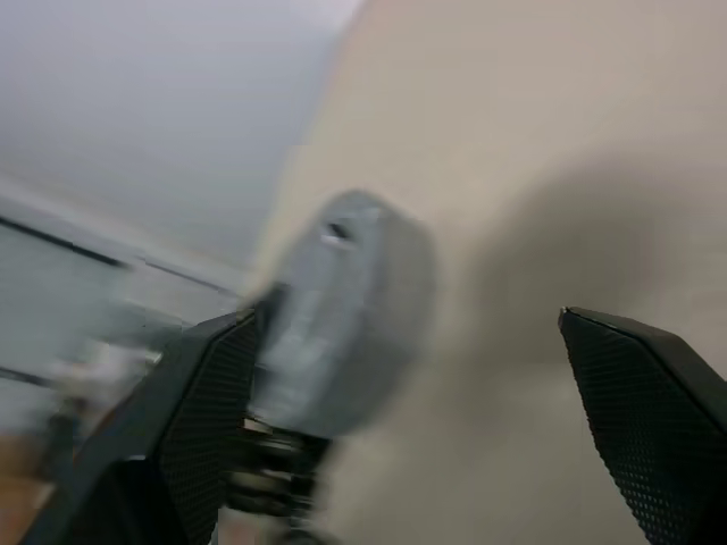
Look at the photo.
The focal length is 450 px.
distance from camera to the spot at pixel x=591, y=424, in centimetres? It's about 9.1 centimetres away.
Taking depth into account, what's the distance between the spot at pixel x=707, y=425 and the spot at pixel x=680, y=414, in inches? Just about 0.2 inches.
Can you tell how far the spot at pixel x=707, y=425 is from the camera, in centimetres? Estimated at 6.0 centimetres.
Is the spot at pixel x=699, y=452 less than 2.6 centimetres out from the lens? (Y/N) N
